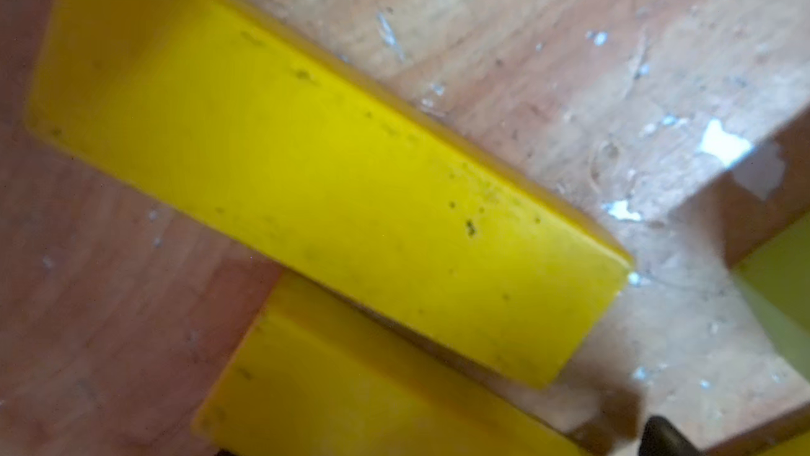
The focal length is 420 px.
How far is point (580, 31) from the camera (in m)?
0.07
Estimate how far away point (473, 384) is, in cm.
8.8
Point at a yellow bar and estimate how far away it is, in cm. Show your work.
Pixel: (181, 91)
Opposite edges: (51, 16), (595, 320)
Size in the image = √((595 - 51)² + (320 - 16)²) = 623 px
Physical size ≈ 8.9 cm
Distance = focal length · physical size / size in the image = 420 · 8.9 / 623 = 6.0 cm
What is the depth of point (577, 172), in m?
0.08
